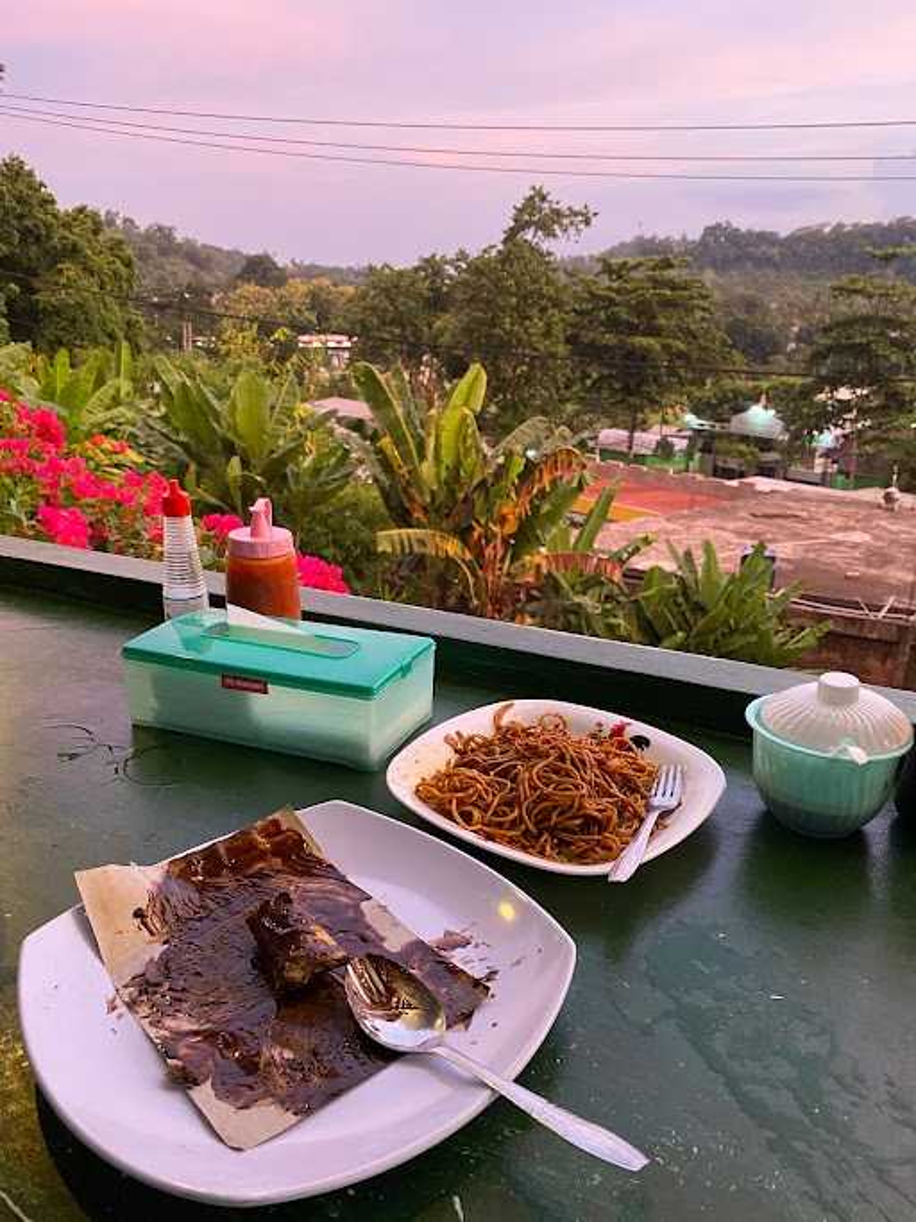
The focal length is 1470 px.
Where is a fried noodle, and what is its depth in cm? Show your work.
Position in the image: (544, 788)
Edges: (421, 780), (646, 800)
Apparent size = sqrt((646 - 421)^2 + (800 - 780)^2) = 226 px
True size ≈ 12.9 cm
Distance from the camera = focal length * true size / apparent size = 1470 * 12.9 / 226 = 83.9 cm
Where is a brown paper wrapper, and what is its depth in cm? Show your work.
Position in the image: (147, 945)
Edges: (93, 931), (469, 1009)
Apparent size = sqrt((469 - 93)^2 + (1009 - 931)^2) = 384 px
True size ≈ 18.5 cm
Distance from the camera = focal length * true size / apparent size = 1470 * 18.5 / 384 = 70.8 cm
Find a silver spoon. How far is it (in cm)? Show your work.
Position in the image: (424, 1031)
Edges: (346, 974), (636, 1171)
Apparent size = sqrt((636 - 346)^2 + (1171 - 974)^2) = 351 px
True size ≈ 15.8 cm
Distance from the camera = focal length * true size / apparent size = 1470 * 15.8 / 351 = 66.2 cm
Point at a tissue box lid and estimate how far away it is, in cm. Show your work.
Position in the image: (283, 655)
Edges: (126, 644), (426, 652)
Apparent size = sqrt((426 - 126)^2 + (652 - 644)^2) = 300 px
True size ≈ 18.4 cm
Distance from the camera = focal length * true size / apparent size = 1470 * 18.4 / 300 = 90.2 cm
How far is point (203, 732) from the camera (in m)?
0.92
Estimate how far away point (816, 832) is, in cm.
82.3
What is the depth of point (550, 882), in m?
0.79
